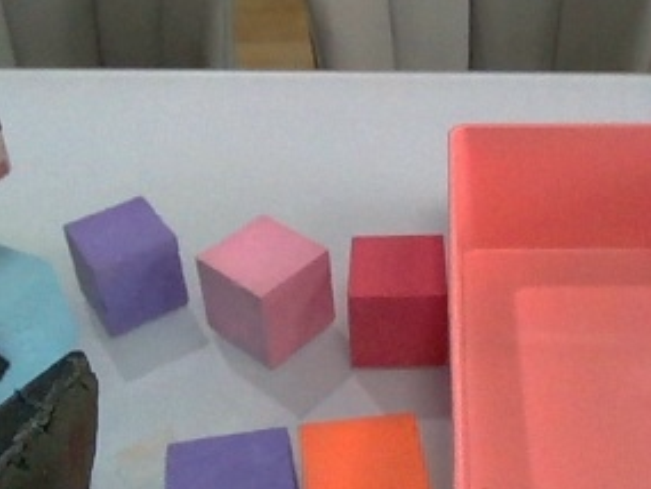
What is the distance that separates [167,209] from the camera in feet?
2.441

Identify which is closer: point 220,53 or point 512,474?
point 512,474

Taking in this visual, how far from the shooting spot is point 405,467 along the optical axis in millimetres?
437

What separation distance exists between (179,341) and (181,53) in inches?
27.27

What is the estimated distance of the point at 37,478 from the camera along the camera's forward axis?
88 mm

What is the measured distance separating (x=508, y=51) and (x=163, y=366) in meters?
0.837

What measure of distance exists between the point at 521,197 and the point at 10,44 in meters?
0.929

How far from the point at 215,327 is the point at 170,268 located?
0.163 ft

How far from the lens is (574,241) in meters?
0.648

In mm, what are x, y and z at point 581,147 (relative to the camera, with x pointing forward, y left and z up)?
(603, -174, 66)

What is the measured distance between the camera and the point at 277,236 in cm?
59.6

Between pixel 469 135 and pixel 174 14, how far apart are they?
71.0 centimetres

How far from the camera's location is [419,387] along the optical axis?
56.5 centimetres

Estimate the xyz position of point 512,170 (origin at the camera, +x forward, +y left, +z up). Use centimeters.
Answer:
(62.0, -13.0, 5.1)

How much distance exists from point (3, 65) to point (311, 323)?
2.913 ft

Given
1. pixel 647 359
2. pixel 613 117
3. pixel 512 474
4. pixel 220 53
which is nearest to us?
pixel 512 474

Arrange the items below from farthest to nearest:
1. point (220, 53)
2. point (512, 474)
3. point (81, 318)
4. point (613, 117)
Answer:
point (220, 53), point (613, 117), point (81, 318), point (512, 474)

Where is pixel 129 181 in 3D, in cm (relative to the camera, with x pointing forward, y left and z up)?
(78.1, 16.4, 5.4)

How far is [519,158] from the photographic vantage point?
2.015 feet

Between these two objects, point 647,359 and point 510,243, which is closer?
point 647,359

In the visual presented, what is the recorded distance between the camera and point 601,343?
577 millimetres

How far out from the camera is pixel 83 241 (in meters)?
0.609

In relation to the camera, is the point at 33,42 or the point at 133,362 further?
the point at 33,42
